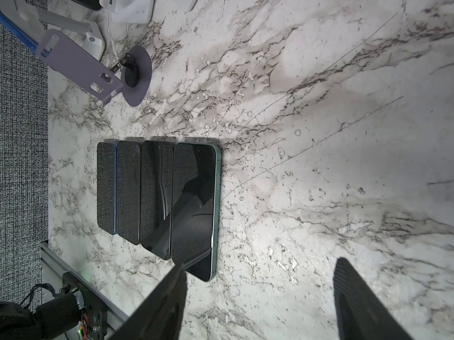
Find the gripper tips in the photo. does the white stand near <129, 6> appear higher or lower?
higher

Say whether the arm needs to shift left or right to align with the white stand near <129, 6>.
left

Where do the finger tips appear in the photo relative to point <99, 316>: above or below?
above

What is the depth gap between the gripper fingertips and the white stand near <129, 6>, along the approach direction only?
~12.3 in

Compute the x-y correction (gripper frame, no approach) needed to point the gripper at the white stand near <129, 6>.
left by 7.0 in / up by 6.0 in

